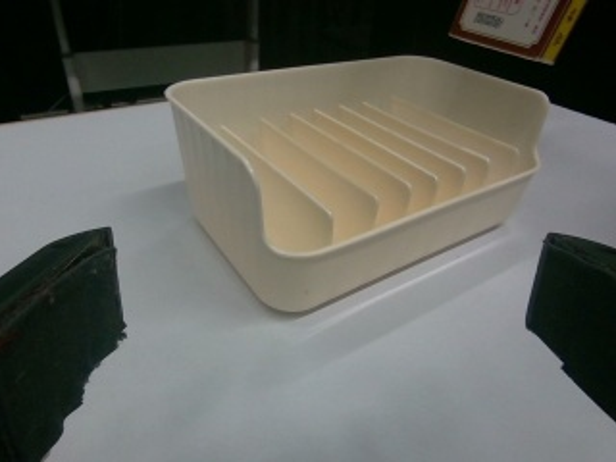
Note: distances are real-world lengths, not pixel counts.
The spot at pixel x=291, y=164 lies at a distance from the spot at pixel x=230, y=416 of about 15.9 centimeters.
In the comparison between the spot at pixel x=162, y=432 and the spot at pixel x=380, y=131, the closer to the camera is the spot at pixel x=162, y=432.
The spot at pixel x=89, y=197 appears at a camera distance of 31.5 centimeters.
